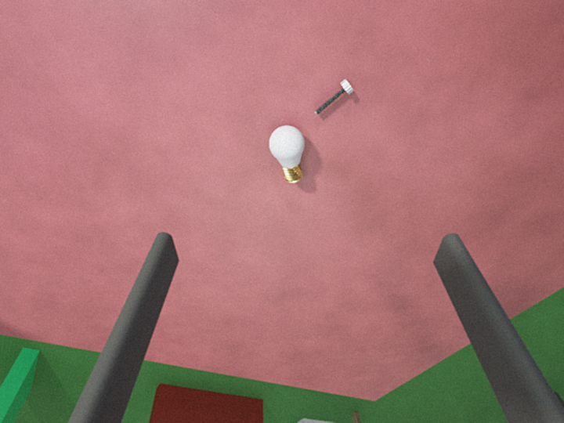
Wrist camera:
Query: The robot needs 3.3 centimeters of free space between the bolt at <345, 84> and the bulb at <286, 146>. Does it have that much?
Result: nope
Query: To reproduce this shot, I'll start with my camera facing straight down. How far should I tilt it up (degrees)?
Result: 39
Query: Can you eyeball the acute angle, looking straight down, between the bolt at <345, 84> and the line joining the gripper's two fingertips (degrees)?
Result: 41
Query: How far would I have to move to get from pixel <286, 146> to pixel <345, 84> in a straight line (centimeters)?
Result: 6.7
